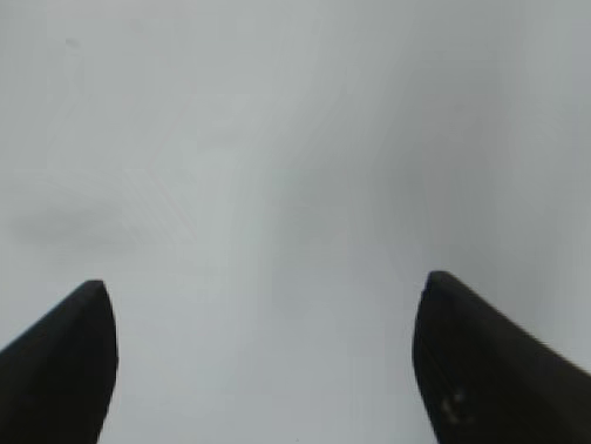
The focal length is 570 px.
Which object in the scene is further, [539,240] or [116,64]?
[539,240]

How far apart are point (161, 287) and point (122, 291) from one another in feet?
0.063

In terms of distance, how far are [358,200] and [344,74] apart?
6.0cm

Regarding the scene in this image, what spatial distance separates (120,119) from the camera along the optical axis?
0.844 feet

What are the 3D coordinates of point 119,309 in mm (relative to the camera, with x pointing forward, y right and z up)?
(289, -89, -44)

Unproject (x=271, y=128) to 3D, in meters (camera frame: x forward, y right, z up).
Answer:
(0.264, -0.011, 0.043)

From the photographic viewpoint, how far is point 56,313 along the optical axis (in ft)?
0.326

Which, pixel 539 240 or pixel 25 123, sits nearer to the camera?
pixel 25 123

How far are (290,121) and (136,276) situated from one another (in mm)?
108

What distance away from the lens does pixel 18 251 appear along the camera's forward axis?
0.275 metres

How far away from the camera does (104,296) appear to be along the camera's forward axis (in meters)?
0.109

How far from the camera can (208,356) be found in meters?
0.301

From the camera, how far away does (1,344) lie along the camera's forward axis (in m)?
0.290

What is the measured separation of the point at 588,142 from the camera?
0.279 metres

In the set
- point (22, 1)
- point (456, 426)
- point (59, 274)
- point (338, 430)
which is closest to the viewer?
point (456, 426)

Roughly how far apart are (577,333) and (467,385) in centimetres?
24.6

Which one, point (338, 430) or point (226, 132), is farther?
point (338, 430)

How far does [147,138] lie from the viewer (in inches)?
10.28

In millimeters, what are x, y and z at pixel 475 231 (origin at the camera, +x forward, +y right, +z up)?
(289, 89, -5)

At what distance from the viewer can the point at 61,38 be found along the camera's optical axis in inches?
9.61

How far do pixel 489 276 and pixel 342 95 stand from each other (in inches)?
4.73

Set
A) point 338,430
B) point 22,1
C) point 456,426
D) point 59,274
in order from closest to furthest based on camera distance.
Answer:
1. point 456,426
2. point 22,1
3. point 59,274
4. point 338,430

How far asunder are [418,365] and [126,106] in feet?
0.610
